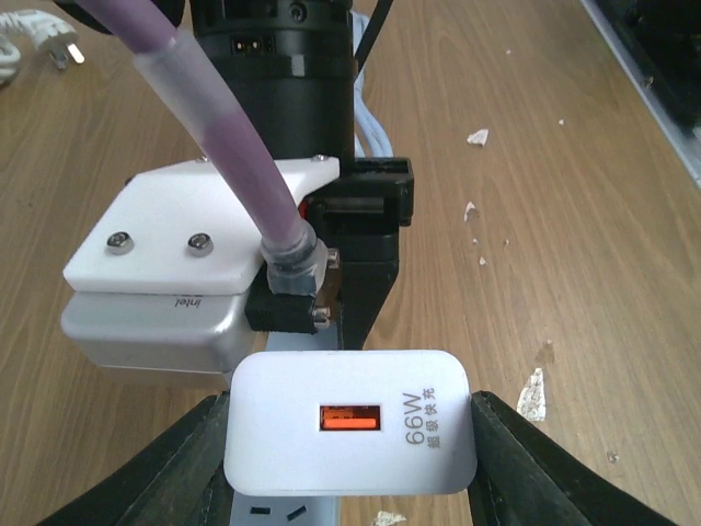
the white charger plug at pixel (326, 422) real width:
2.7 cm
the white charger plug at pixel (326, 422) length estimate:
4.9 cm
